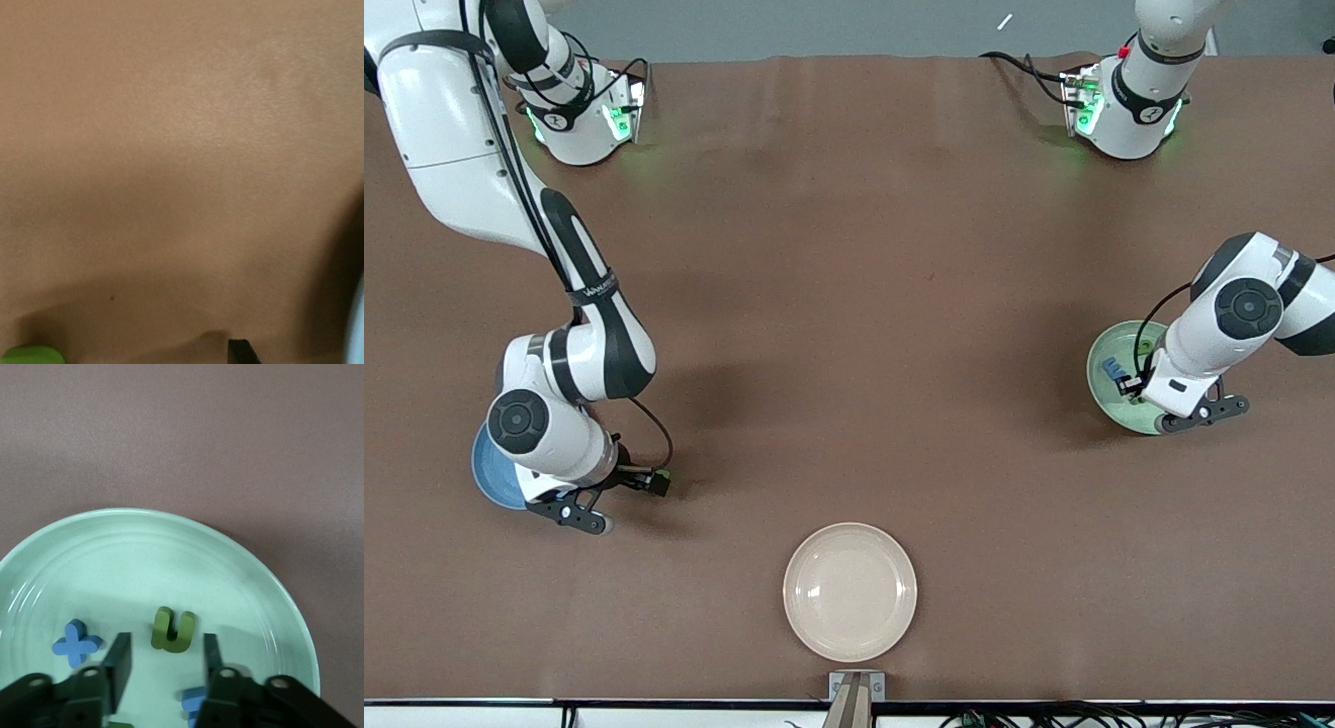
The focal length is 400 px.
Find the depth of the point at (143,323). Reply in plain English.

The estimated depth of the point at (143,323) from the camera is 6.1 inches.

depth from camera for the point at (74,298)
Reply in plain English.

From the lens, the point at (74,298) is about 6.0 inches away.

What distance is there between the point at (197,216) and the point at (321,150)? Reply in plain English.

distance from the point at (197,216) to the point at (321,150) is roughly 2.0 inches

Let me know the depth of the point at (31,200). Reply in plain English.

The point at (31,200) is at a depth of 5.8 inches.

